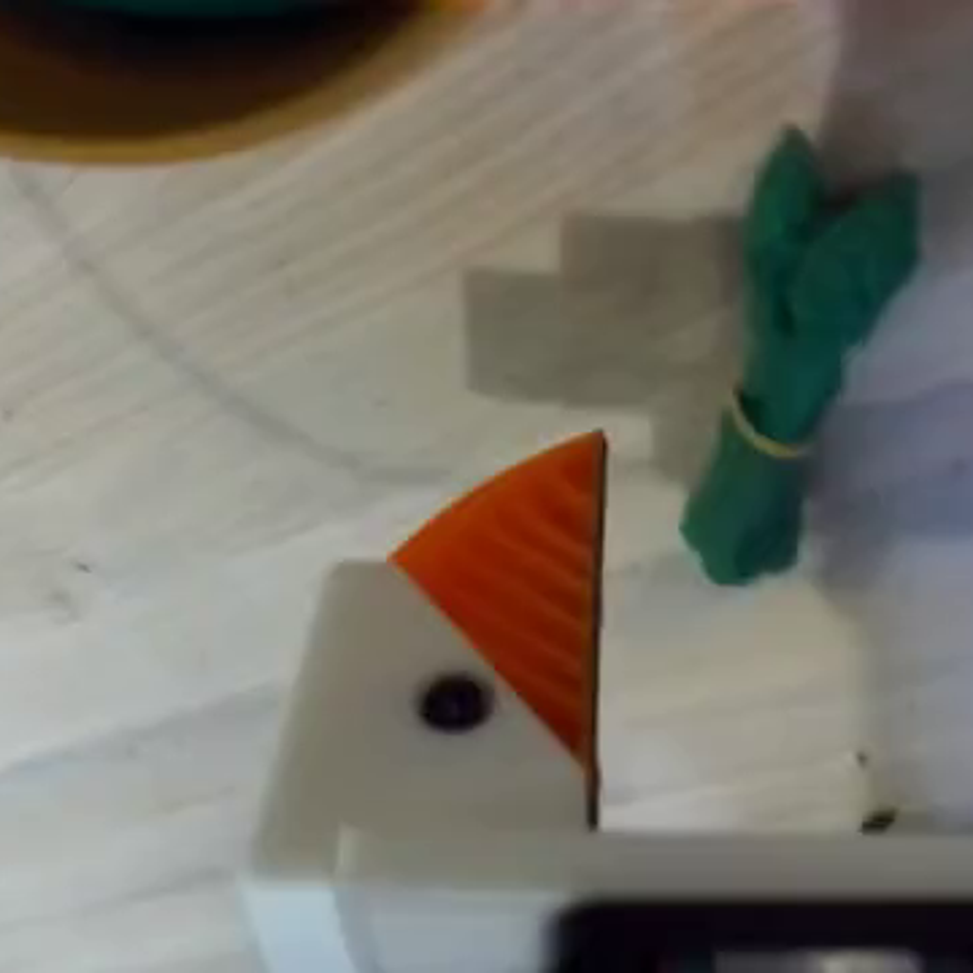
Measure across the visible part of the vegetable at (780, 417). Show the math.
True size ~ 8.7 cm
Endpoints: (733, 584), (845, 192)
Apparent size = sqrt((845 - 733)**2 + (584 - 192)**2) = 408 px
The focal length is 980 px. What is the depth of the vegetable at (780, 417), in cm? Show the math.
Distance from the camera = focal length * true size / apparent size = 980 * 8.7 / 408 = 20.9 cm
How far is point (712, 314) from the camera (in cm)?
21.7
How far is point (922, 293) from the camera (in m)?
0.21
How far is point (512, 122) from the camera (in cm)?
20.4
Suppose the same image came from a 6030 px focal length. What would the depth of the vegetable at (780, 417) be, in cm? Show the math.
Distance from the camera = focal length * true size / apparent size = 6030 * 8.7 / 408 = 128.6 cm
